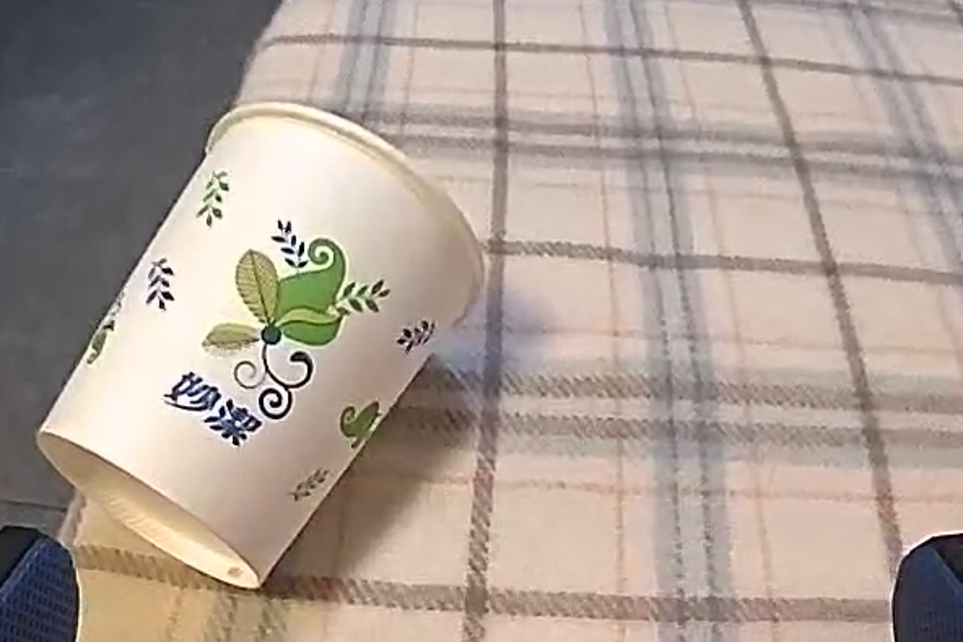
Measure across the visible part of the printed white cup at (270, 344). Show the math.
Actual span ≈ 5.7 cm
Edges: (135, 265), (386, 412)
Apparent span = √((386 - 135)² + (412 - 265)²) = 291 px
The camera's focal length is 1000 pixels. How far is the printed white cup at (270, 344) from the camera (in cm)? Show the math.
Depth = focal length · actual span / apparent span = 1000 · 5.7 / 291 = 19.6 cm
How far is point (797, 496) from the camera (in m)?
0.215
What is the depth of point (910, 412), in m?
0.231
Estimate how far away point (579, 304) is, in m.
0.258
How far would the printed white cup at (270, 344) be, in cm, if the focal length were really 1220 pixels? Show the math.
Depth = focal length · actual span / apparent span = 1220 · 5.7 / 291 = 23.9 cm
